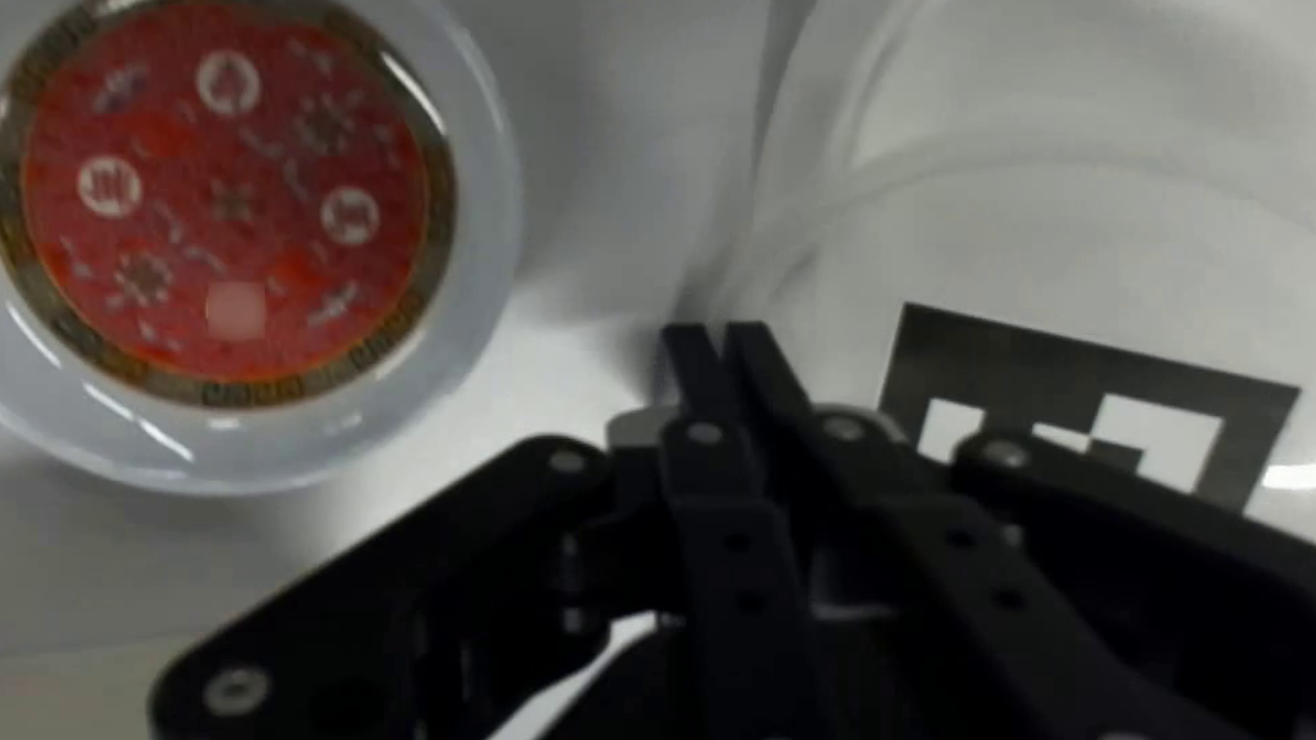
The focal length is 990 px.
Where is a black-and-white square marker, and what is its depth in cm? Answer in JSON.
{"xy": [1180, 420], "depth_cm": 17.5}
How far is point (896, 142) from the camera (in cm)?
16.4
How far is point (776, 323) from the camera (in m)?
0.17
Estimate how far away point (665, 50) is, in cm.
15.9
